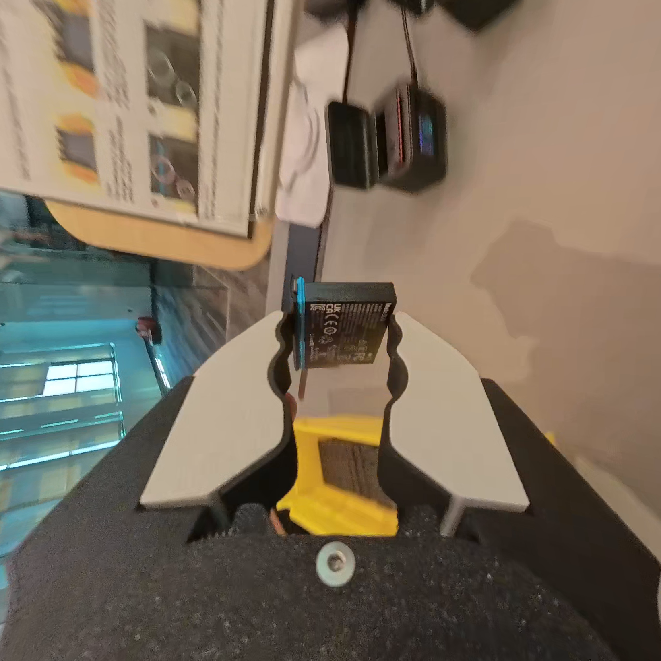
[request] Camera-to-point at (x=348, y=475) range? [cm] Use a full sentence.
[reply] The z-distance from the camera to the point at (x=348, y=475) is 38.1 centimetres.
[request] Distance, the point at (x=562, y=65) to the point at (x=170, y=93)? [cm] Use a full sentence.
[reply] Measured in 3D, the distance from the point at (x=562, y=65) to the point at (x=170, y=93) is 33.7 centimetres.
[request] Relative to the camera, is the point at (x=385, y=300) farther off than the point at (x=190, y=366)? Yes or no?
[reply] No
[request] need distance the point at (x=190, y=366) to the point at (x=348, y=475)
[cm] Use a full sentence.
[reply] The Euclidean distance from the point at (x=190, y=366) to the point at (x=348, y=475) measures 459.7 centimetres.
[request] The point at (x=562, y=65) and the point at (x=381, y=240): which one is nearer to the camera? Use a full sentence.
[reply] Of the two, the point at (x=562, y=65) and the point at (x=381, y=240), the one nearest the camera is the point at (x=562, y=65).
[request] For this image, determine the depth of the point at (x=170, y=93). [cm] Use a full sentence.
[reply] In this image, the depth of the point at (x=170, y=93) is roughly 33.3 centimetres.
